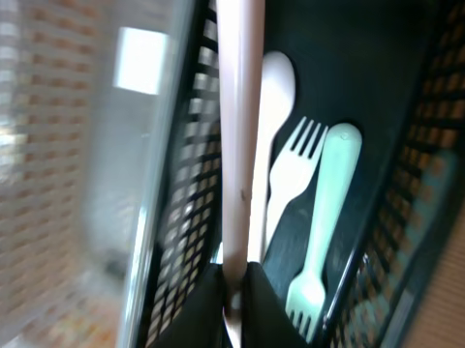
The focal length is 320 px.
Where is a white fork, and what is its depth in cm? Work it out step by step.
Position in the image: (294, 168)
Opposite edges: (269, 177), (301, 193)
Span in the image = √((301 - 269)² + (193 - 177)²) = 36 px
Actual span ≈ 2.4 cm
Depth = focal length · actual span / span in the image = 320 · 2.4 / 36 = 21.3 cm
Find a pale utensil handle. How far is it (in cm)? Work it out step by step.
Position in the image: (343, 140)
Opposite edges: (306, 270), (348, 123)
Span in the image = √((348 - 306)² + (270 - 123)²) = 153 px
Actual span ≈ 10.1 cm
Depth = focal length · actual span / span in the image = 320 · 10.1 / 153 = 21.1 cm
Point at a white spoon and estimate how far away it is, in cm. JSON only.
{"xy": [278, 72], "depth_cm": 20.1}
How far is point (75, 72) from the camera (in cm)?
23.4
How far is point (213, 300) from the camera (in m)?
0.076
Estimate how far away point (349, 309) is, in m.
0.200
